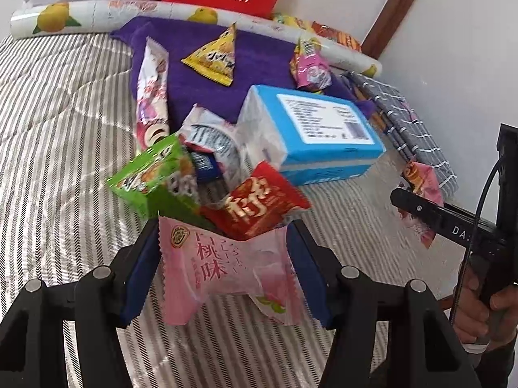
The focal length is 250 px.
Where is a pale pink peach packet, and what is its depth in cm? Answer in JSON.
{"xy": [225, 275], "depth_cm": 10.1}
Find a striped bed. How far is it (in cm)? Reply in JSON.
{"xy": [28, 122], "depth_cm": 19.1}
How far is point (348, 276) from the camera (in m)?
0.07
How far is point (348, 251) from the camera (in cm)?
21.5
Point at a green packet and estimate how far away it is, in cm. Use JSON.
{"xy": [157, 175], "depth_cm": 14.6}
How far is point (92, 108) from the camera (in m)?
0.23
